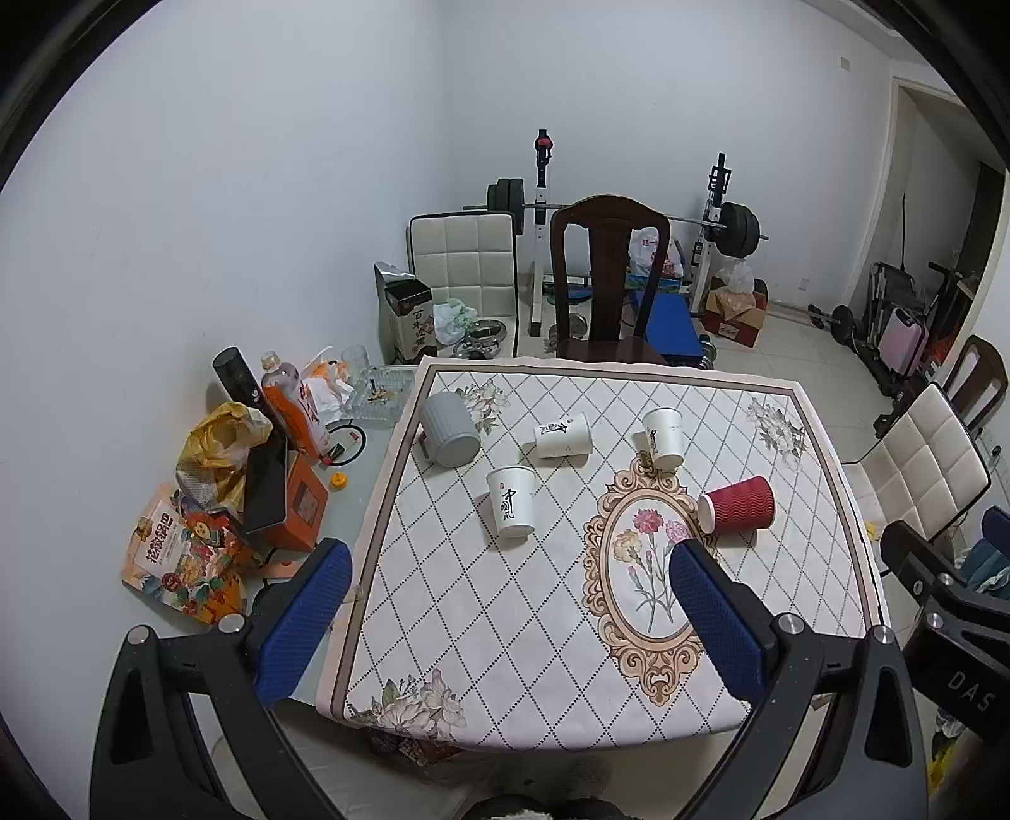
A grasp on the white cup at 510,485 requires a jaw opening of about 6 cm.
The distance of the red cup at 745,505 from the floral medallion at 647,513 is about 16 cm.
The span of the grey cup at 450,442 along its longest direction is 13 cm.
The grey cup at 450,442 has a width of 9 cm.
Based on the photo, the length of the white cup at 510,485 is estimated at 10 cm.
